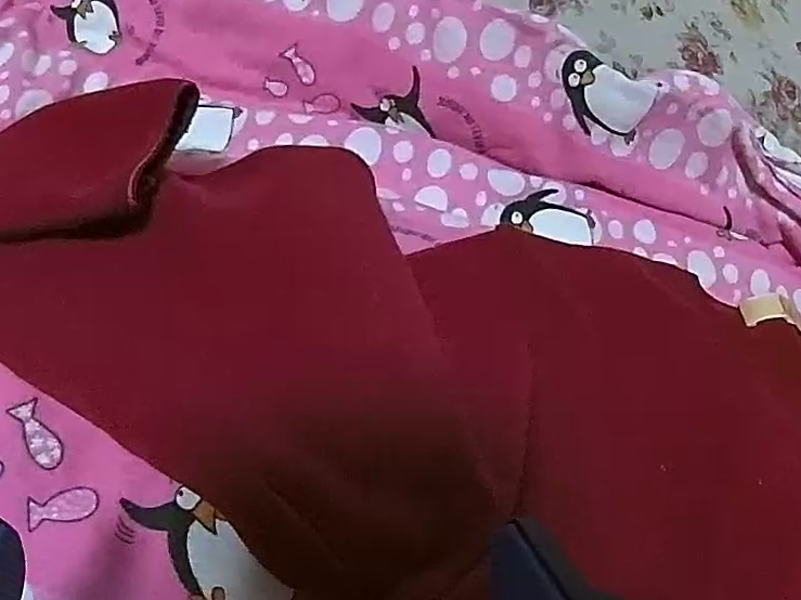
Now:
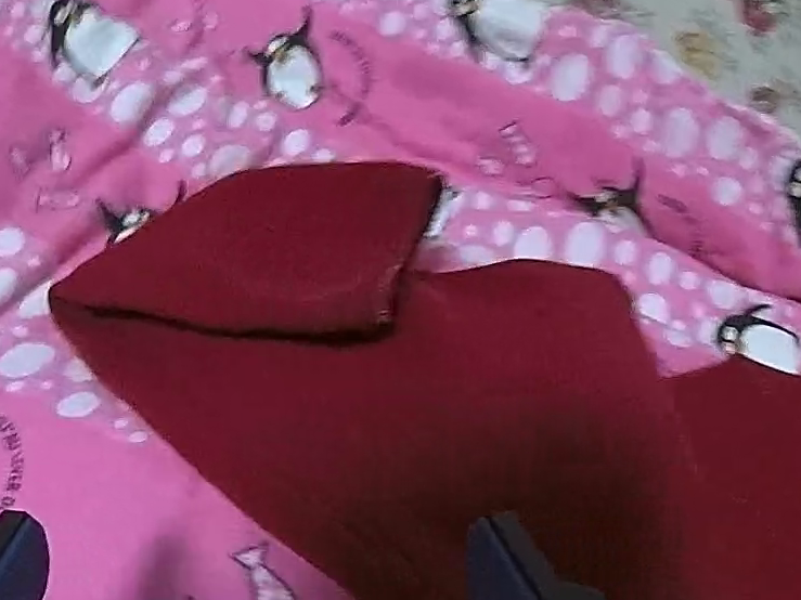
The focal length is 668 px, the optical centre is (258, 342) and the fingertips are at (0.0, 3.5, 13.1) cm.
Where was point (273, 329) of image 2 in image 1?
[45, 230]
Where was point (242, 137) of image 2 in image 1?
[45, 82]
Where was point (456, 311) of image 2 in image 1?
[214, 202]
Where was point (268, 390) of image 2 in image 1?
[40, 277]
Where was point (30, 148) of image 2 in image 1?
out of view
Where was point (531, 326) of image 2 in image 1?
[275, 206]
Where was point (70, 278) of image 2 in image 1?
out of view
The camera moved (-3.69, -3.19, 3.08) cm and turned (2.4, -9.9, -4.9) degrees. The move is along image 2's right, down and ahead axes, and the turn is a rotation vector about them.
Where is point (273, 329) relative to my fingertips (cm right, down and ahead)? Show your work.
Match in image 1: (45, 230)
Lens distortion: too large to triangulate
Depth ~ 21.3 cm
Right of the camera = (x - centre x) * depth / focal length = (273 - 258) * 21.3 / 668 = 0.5 cm
Down from the camera = (y - centre y) * depth / focal length = (329 - 342) * 21.3 / 668 = -0.4 cm
Offset = (right, down, depth) - fingertips = (0.5, -0.4, 21.3) - (0.0, 3.5, 13.1) = (0.5, -3.9, 8.2) cm
Between the fingers? no
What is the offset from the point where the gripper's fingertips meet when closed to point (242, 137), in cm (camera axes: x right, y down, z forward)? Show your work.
Match in image 1: (45, 82)
Lens distortion: too large to triangulate
Depth ~ 31.9 cm
Right of the camera ~ -0.8 cm
Down from the camera ~ -10.1 cm
Offset = (right, down, depth) - fingertips = (-0.8, -10.1, 31.9) - (0.0, 3.5, 13.1) = (-0.8, -13.6, 18.8) cm
Between the fingers? no
